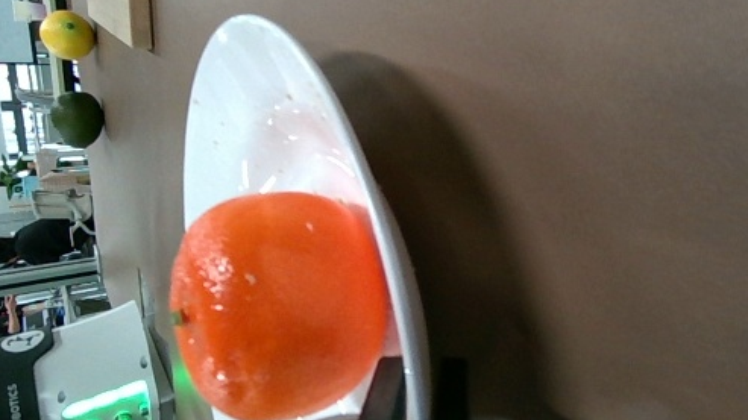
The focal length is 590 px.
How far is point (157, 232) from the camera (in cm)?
57.7
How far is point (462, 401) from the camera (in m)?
0.13
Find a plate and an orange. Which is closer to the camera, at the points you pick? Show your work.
Plate: pixel (267, 126), depth ~ 23.0 cm
Orange: pixel (278, 300), depth ~ 15.5 cm
Compare the depths: 15.5 < 23.0
Answer: orange
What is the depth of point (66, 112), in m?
0.81
